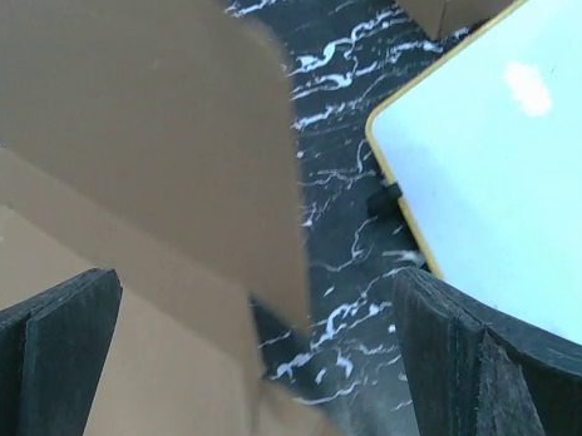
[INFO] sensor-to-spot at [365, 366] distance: 38.0 centimetres
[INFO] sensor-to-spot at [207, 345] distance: 32.6 centimetres
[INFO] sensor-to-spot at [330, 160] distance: 47.4 centimetres
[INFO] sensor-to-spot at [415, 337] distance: 13.0 centimetres
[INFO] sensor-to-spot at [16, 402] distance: 9.0 centimetres
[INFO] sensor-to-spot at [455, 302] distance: 11.1 centimetres
